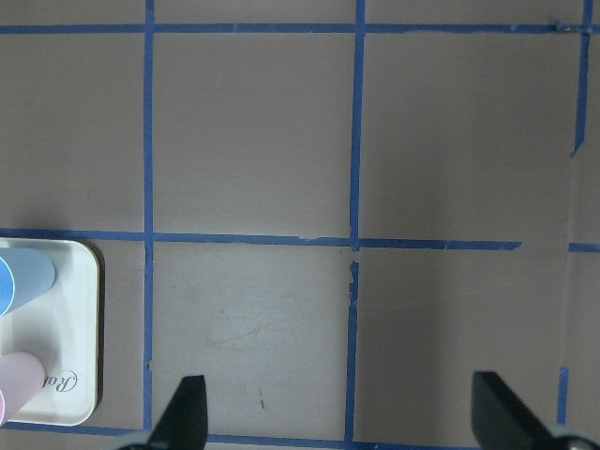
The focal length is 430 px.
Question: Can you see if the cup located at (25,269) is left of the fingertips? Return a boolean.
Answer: True

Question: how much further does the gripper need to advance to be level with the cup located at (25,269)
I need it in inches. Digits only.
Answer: 11.8

